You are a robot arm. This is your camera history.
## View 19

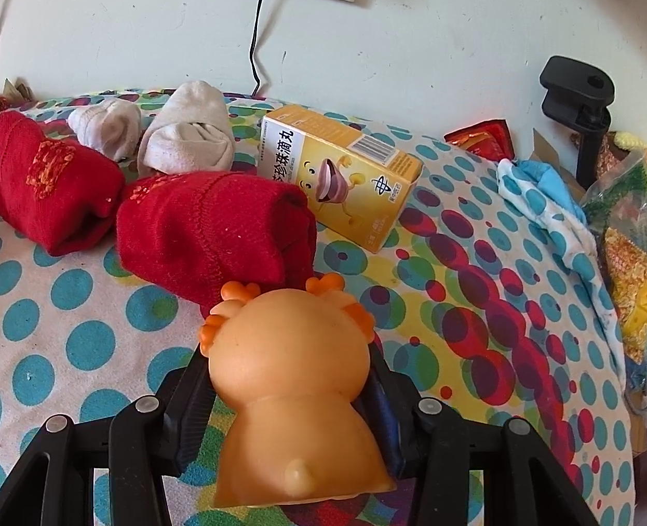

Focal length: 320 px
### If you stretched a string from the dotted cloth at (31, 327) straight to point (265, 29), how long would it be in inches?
approx. 11.2 inches

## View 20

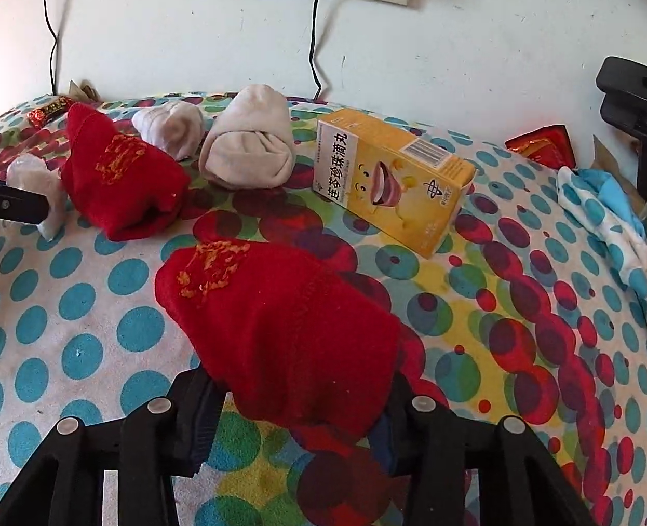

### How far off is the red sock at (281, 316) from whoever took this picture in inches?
approx. 3.3 inches

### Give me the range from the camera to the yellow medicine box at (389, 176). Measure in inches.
approx. 6.2 inches

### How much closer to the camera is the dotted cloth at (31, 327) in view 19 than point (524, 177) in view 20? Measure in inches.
5.9 inches

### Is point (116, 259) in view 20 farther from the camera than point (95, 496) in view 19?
yes

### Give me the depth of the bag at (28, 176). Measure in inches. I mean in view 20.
approx. 5.1 inches

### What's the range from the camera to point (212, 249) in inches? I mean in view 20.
approx. 4.3 inches

